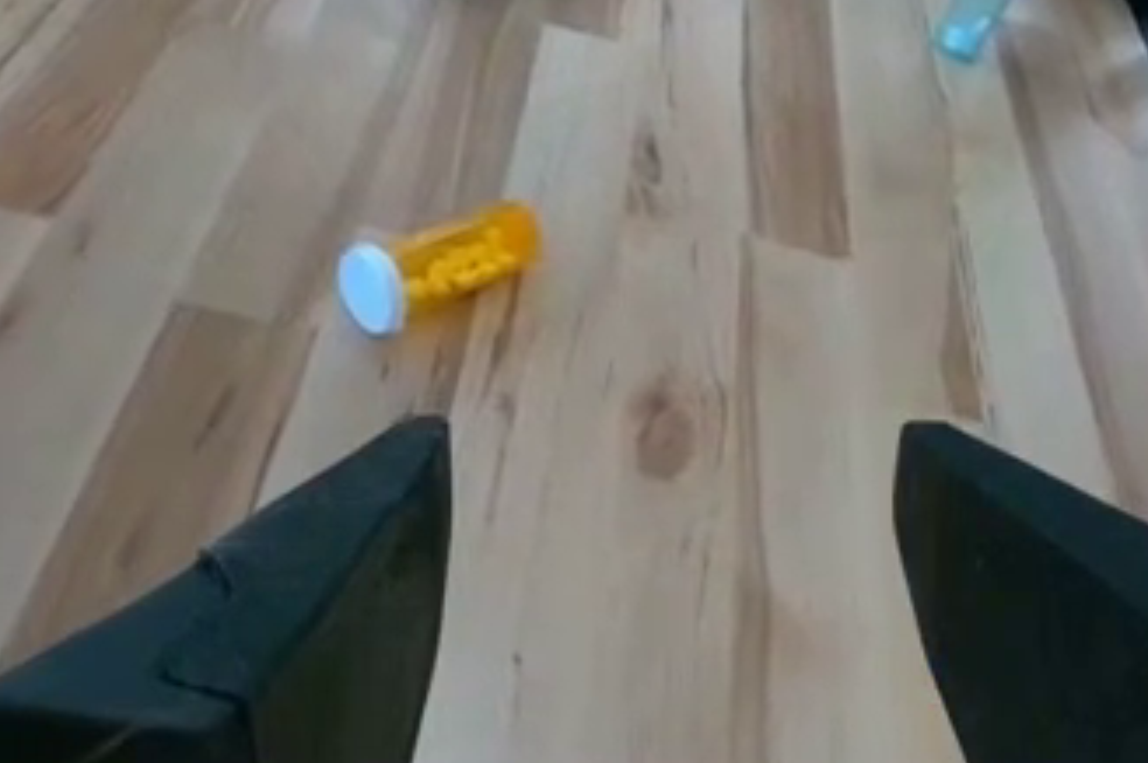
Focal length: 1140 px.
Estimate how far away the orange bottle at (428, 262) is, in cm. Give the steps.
Real span ≈ 6.8 cm
Edges: (343, 304), (529, 214)
Span in the image = √((529 - 343)² + (304 - 214)²) = 207 px
Distance = focal length × real span / span in the image = 1140 × 6.8 / 207 = 37.4 cm
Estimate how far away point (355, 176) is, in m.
0.40
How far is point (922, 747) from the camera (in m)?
0.30
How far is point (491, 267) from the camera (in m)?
0.37
